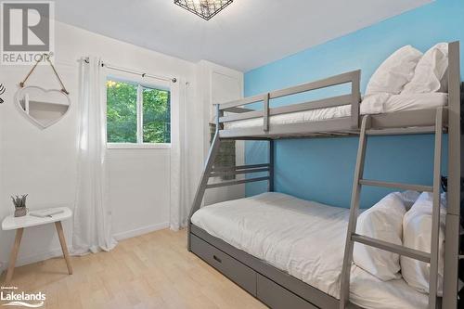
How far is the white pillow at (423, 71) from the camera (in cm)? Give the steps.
Edge pixels: (437, 43), (437, 92)
Actual size ≈ 30.7 cm
Apparent size = 92 − 43 = 49 px
Focal length ≈ 220 px
Depth = focal length × actual size / apparent size = 220 × 30.7 / 49 = 137.8 cm
